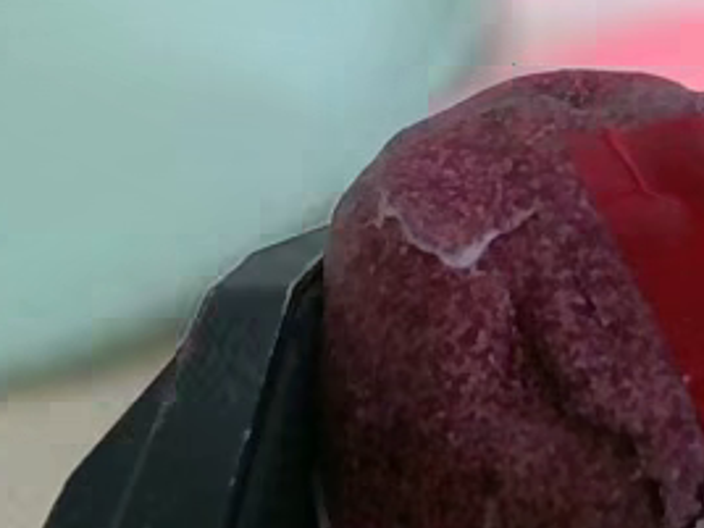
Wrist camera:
Distance, the surface at x=418, y=85 to the surface at x=552, y=282? [centimeters] Use a full sentence. Measured in 3D, the distance from the surface at x=418, y=85 to the surface at x=552, y=282 is 13.3 cm.
Does the gap between the lens and the surface at x=376, y=174 exceed 5 cm? yep
Please tell me the depth of the surface at x=552, y=282 as seen from the camera. [centimeters] Use a full sentence. The range from the camera to the surface at x=552, y=282 is 6.4 cm.
Which one is farther, camera-wise: the surface at x=503, y=256 or the surface at x=418, y=85? Use a full sentence. Of the surface at x=503, y=256 and the surface at x=418, y=85, the more distant from the viewpoint is the surface at x=418, y=85.
